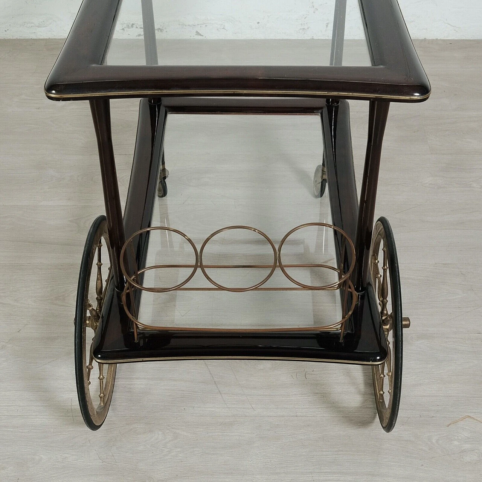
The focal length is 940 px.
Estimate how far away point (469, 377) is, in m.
1.536
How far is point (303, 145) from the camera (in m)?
1.801
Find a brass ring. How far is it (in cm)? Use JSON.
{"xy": [237, 289], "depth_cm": 128.5}
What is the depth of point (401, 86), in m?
1.099
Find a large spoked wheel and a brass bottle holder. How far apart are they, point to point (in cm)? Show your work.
Large spoked wheel: pixel (89, 324), depth ≈ 136.7 cm
Brass bottle holder: pixel (216, 286), depth ≈ 130.7 cm
Gap across the image ≈ 19.7 cm
Depth gap = 136.7 − 130.7 = 6.0 cm
Straight-line distance = √(gap across the image² + depth gap²) = √(19.7² + 6.0²) = 20.6 cm
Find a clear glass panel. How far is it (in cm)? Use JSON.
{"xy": [241, 196], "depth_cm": 180.2}
